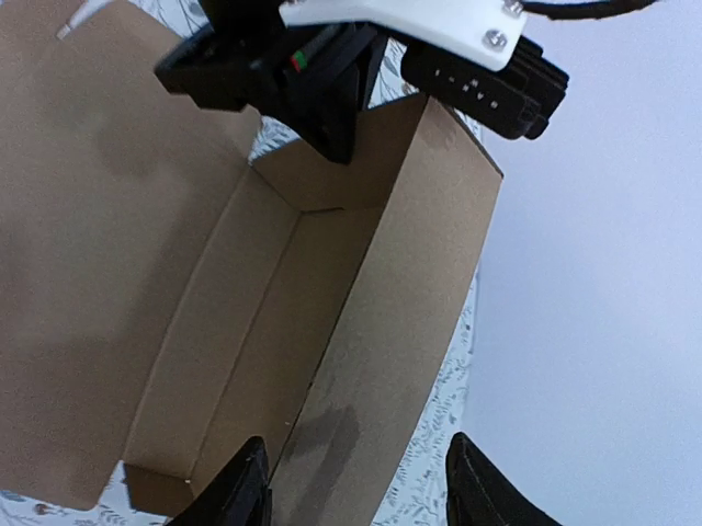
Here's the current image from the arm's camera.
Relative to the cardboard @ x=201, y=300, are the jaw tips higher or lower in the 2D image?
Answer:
lower
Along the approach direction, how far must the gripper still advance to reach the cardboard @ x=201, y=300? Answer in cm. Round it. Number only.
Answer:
15
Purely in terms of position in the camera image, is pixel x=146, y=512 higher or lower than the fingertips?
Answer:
lower
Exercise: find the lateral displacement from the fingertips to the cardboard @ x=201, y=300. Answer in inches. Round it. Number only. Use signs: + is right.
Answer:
-4
